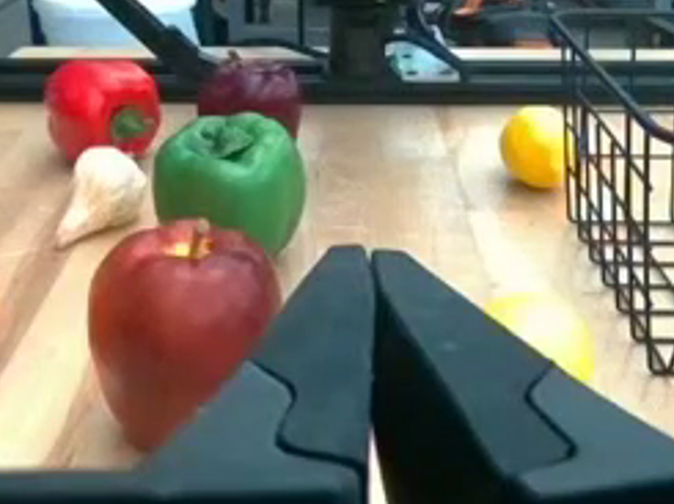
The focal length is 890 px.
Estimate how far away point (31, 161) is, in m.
0.646
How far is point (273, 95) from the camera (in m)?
0.576
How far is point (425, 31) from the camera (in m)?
0.813
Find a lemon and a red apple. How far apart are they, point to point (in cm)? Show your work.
Lemon: at (565, 334), depth ≈ 35.0 cm
Red apple: at (185, 287), depth ≈ 32.3 cm
Difference across the image ≈ 14.8 cm
Depth difference = 35.0 - 32.3 = 2.7 cm
Total distance = sqrt(difference across the image^2 + depth difference^2) = sqrt(14.8^2 + 2.7^2) = 15.0 cm
